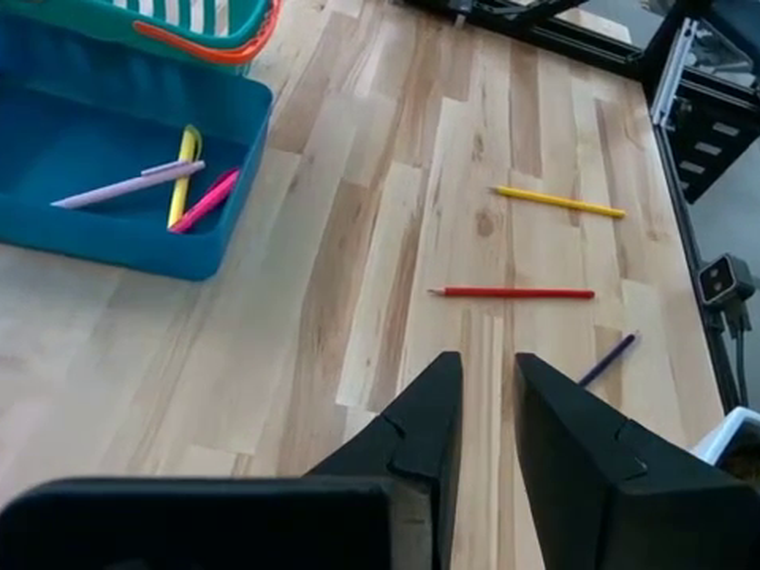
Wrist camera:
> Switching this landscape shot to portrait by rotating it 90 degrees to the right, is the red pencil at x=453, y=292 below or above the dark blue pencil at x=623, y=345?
above
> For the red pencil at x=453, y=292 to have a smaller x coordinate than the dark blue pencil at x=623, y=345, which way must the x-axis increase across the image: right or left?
right
